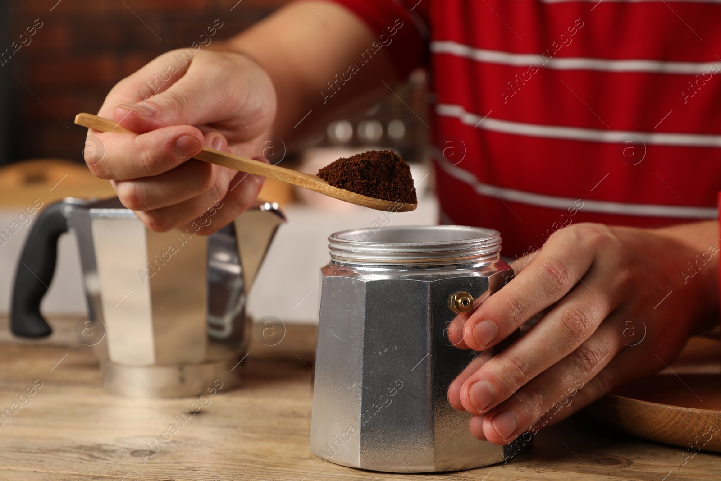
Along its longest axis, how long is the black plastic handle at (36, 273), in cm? Measured end to end, the black plastic handle at (36, 273) is approximately 7.6 centimetres.
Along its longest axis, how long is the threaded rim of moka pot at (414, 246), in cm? Measured end to end, the threaded rim of moka pot at (414, 246) is approximately 7.2 centimetres.
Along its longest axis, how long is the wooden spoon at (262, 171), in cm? Measured end to end, the wooden spoon at (262, 171) is approximately 16.1 centimetres.
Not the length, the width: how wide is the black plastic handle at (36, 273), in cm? The width across the black plastic handle at (36, 273) works out to 2.0 centimetres.
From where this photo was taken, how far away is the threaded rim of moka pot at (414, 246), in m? The threaded rim of moka pot at (414, 246) lies at roughly 0.419 metres from the camera.
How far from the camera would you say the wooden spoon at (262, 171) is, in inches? Seen from the camera, the wooden spoon at (262, 171) lies at a depth of 18.6 inches.
